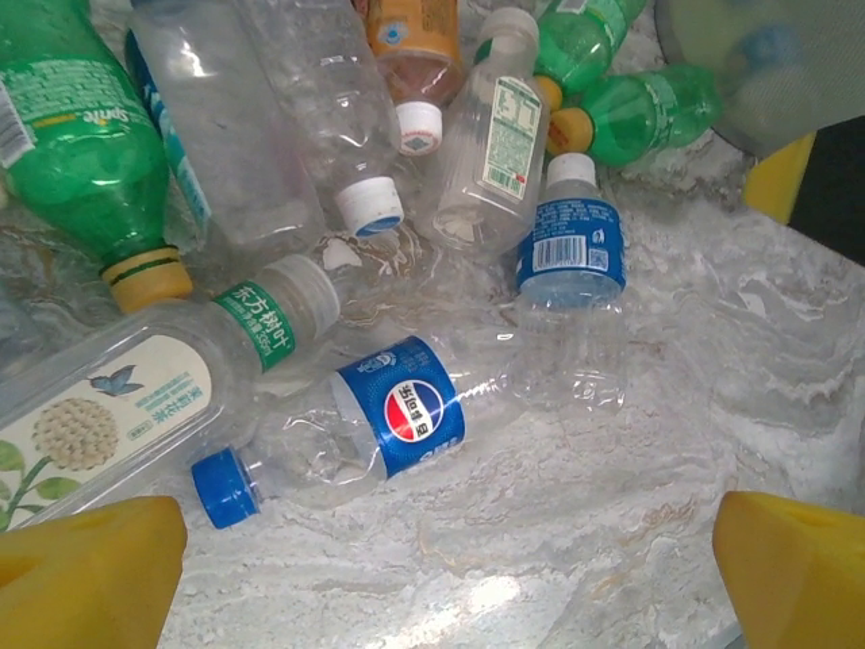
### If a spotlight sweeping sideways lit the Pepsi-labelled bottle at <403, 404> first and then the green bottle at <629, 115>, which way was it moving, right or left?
right

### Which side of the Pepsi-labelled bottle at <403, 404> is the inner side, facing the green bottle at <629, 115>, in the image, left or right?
right

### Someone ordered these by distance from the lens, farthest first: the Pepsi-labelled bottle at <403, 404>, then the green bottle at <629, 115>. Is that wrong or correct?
wrong

